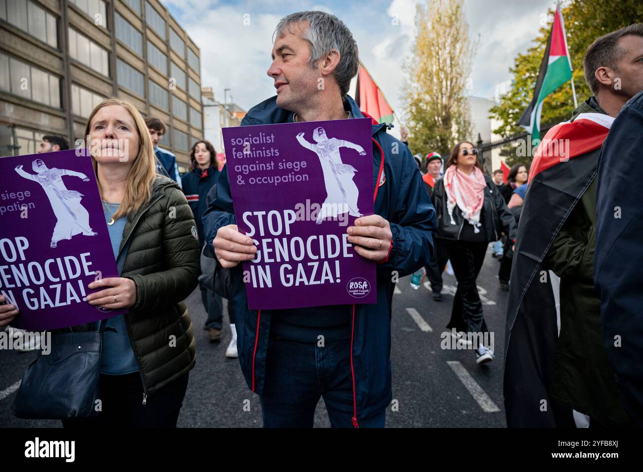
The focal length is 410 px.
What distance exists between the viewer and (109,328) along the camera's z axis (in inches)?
66.2

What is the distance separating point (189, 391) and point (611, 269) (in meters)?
3.25

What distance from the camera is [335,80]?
5.40 ft

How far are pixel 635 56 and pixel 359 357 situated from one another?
1846mm

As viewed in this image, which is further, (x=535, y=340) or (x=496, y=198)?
(x=496, y=198)

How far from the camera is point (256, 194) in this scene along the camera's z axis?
4.49ft

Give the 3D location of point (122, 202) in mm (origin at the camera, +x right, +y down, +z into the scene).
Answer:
(-864, -145, 1788)

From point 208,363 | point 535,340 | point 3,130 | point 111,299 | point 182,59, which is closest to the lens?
point 111,299

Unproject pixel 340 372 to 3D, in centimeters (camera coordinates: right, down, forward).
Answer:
(7, 52, 158)

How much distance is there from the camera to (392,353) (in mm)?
4133

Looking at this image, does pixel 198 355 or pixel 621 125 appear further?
pixel 198 355

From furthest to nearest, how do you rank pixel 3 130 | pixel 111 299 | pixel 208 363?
pixel 3 130 > pixel 208 363 > pixel 111 299

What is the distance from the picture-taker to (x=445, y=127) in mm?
25797

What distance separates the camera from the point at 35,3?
21.5 metres

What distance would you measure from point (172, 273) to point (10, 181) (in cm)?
67

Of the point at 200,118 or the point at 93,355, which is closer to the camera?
the point at 93,355

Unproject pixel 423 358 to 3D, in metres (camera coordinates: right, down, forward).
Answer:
(1.00, 1.20, 4.04)

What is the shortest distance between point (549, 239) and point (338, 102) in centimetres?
112

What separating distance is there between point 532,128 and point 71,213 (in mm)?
7279

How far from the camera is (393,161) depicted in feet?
5.24

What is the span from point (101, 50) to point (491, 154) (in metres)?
27.0

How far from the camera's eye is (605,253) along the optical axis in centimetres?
100

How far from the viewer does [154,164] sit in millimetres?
1923
